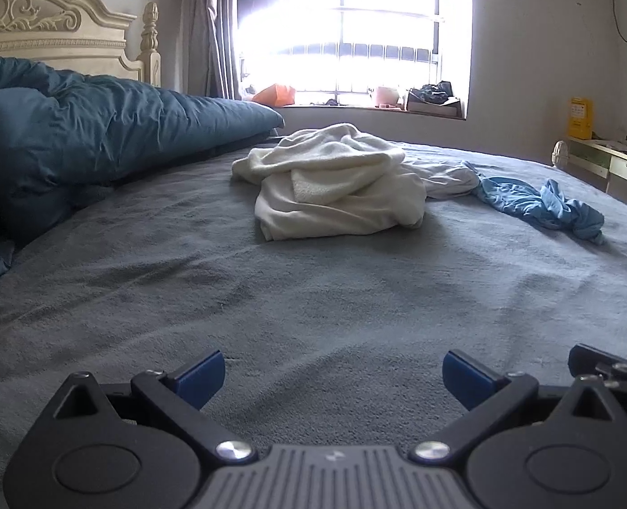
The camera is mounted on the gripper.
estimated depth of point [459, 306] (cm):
28.3
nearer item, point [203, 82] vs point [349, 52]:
point [203, 82]
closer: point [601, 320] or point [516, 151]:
point [601, 320]
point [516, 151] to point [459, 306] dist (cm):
200.7
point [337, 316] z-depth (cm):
28.1
